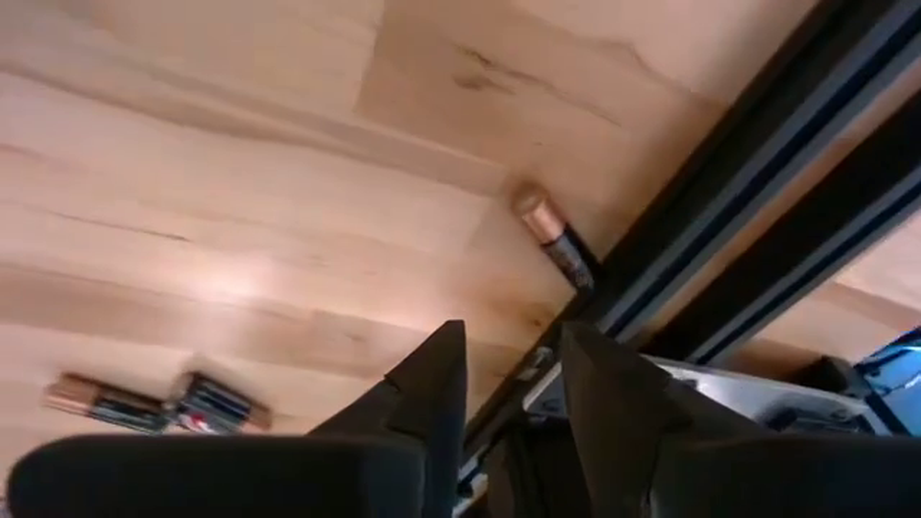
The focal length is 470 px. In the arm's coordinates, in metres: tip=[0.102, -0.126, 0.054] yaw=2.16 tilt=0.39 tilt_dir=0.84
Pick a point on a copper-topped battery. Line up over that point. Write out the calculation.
Copper-topped battery: pixel (551, 235)
Spot straight below the gripper: (479, 190)
Offset right in the image ≈ 0.027 m
Offset up in the image ≈ -0.018 m
Image right, in the arm's axes = (cos(yaw), sin(yaw)) = (cos(2.16), sin(2.16)) = (-0.556, 0.831)
Image up, in the arm's axes = (-sin(yaw), cos(yaw)) = (-0.831, -0.556)
Move = offset right * image right + offset up * image up = 0.027 * (-0.556, 0.831) + (-0.018) * (-0.831, -0.556) = (0.000, 0.032) m
Goal = tip + move = (0.102, -0.126) + (0.000, 0.032) = (0.102, -0.094) m
Distance to move = sqrt(0.000^2 + 0.032^2) = 0.032 m
Already lined up (within 0.02 m)? 0.032 >= 0.02, so no
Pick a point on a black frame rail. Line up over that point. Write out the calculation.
Black frame rail: pixel (746, 212)
Spot straight below the gripper: (479, 190)
Offset right in the image ≈ 0.089 m
Offset up in the image ≈ -0.004 m
Image right, in the arm's axes = (cos(yaw), sin(yaw)) = (cos(2.16), sin(2.16)) = (-0.556, 0.831)
Image up, in the arm's axes = (-sin(yaw), cos(yaw)) = (-0.831, -0.556)
Move = offset right * image right + offset up * image up = 0.089 * (-0.556, 0.831) + (-0.004) * (-0.831, -0.556) = (-0.046, 0.076) m
Goal = tip + move = (0.102, -0.126) + (-0.046, 0.076) = (0.056, -0.050) m
Distance to move = sqrt((-0.046)^2 + 0.076^2) = 0.089 m
Already lined up (within 0.02 m)? 0.089 >= 0.02, so no
